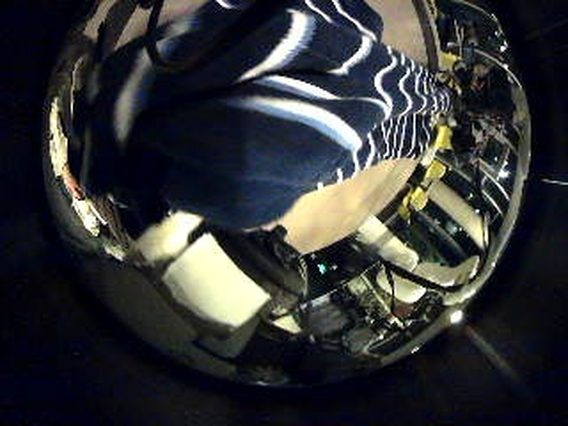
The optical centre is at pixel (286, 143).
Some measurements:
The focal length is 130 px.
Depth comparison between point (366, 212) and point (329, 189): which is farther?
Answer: point (366, 212)
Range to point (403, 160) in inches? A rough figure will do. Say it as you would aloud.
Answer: eleven inches
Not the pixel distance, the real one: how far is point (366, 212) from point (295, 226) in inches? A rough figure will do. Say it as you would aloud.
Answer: nine inches
